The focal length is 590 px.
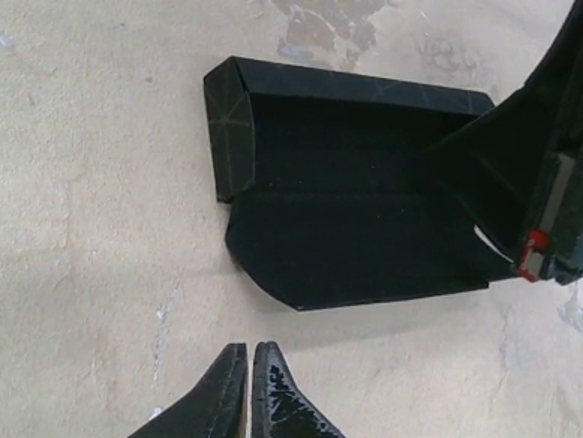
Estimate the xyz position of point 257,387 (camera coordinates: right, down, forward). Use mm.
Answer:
(-6, 31, 105)

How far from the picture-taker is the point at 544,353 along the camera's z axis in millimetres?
346

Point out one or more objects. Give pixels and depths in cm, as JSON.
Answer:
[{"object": "black case", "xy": [334, 207], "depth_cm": 25.7}]

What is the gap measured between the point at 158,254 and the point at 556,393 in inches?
10.35

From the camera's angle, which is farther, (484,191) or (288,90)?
(484,191)

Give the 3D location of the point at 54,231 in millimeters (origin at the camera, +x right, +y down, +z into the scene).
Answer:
(-80, 4, 194)

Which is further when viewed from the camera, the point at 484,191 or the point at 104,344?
the point at 484,191

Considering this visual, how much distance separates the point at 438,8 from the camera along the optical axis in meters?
0.35

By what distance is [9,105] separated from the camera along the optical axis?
7.68 inches

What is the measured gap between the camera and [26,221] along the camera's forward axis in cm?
19.0

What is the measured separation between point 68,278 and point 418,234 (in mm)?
165

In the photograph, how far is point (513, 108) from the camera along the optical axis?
223mm

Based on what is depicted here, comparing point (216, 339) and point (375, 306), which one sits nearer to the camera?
point (216, 339)

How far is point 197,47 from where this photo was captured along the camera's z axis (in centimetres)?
24.5

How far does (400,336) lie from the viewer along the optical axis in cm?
27.8

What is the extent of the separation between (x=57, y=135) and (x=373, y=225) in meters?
0.14

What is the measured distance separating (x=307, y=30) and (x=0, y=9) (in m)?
0.14

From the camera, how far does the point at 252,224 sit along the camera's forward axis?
0.762ft
